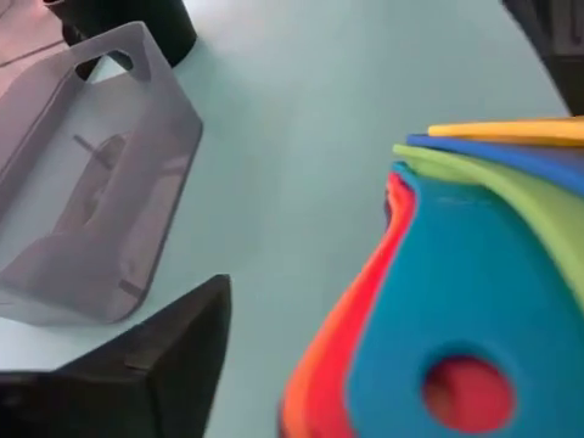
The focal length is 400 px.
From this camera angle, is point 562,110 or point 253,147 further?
point 253,147

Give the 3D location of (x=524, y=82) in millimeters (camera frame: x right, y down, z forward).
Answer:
(126, -74, 214)

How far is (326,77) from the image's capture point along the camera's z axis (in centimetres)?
28.2

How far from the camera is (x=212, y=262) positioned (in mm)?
233

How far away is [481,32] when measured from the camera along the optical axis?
24.6 centimetres

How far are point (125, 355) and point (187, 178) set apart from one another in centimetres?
23.3

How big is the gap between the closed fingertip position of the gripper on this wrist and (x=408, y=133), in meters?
0.148

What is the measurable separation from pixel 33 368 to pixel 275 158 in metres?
0.207

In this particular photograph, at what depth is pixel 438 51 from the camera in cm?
25.2

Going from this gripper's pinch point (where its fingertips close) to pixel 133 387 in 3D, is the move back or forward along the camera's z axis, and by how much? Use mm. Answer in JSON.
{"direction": "back", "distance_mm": 57}

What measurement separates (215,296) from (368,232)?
0.417 ft

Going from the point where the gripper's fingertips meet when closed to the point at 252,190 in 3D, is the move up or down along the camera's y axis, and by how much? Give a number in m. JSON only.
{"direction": "up", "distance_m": 0.038}

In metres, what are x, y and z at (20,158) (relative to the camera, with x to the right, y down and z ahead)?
(-0.231, -0.051, 0.330)

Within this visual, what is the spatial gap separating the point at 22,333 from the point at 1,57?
4.500 m

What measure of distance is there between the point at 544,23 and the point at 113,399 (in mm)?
128

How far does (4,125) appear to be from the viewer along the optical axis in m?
0.312

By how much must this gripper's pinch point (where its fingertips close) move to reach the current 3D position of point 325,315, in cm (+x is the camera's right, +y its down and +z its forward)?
(0.7, 2.6, 7.8)

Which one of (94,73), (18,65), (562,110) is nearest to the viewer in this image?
(562,110)

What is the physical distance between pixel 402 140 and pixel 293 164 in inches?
2.63

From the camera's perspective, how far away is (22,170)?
1.099 ft

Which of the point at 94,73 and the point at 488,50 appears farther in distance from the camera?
the point at 94,73

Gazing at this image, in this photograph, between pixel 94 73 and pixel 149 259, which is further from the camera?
pixel 94 73

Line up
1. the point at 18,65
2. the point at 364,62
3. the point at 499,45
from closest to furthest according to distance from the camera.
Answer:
the point at 499,45 → the point at 364,62 → the point at 18,65

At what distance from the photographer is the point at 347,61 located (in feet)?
0.929

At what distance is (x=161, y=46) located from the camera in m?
0.370

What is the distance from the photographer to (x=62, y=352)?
0.798ft

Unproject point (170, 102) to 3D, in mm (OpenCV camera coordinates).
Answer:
(-88, -85, 286)
